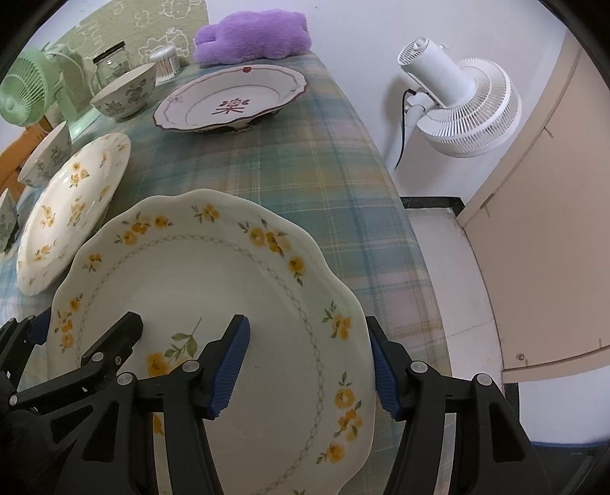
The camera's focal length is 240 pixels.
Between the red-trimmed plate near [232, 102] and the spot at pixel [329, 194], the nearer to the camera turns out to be the spot at pixel [329, 194].
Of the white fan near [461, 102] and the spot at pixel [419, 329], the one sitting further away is the white fan near [461, 102].
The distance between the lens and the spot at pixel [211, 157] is 19 cm.
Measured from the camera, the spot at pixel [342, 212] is 16 cm away.
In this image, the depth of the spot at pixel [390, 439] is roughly 10 cm.
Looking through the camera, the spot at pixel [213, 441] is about 10 cm away.
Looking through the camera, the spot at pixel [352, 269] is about 15 cm away.
